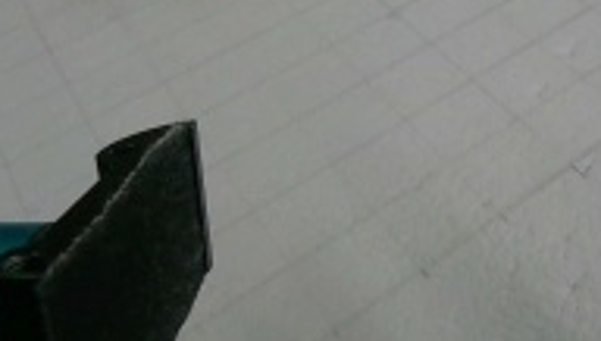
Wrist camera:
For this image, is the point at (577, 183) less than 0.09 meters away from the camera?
No
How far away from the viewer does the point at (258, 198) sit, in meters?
0.176 meters
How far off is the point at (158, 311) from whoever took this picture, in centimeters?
8.9 centimeters
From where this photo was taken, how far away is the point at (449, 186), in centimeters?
16.6 centimeters
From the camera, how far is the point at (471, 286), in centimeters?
14.9 centimeters
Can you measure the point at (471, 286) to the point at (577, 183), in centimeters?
3.9 centimeters
